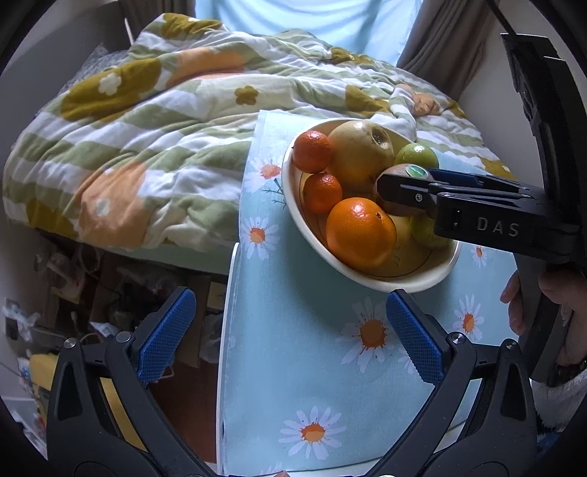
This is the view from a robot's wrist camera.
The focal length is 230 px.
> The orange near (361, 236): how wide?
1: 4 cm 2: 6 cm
2: 6 cm
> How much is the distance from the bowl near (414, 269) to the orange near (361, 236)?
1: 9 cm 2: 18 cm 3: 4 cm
1: 9 cm
